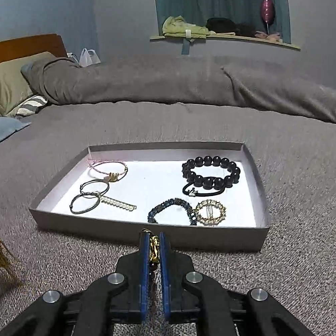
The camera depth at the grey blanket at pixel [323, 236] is 18.6 cm.
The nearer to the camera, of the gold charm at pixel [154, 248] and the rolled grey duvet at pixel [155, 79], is the gold charm.
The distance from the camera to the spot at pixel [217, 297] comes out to 6.5 cm.
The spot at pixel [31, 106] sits 88.0 cm from the camera.
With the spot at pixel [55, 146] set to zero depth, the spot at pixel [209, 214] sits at -24.2 cm.
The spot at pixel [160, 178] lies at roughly 32.3 cm from the camera.
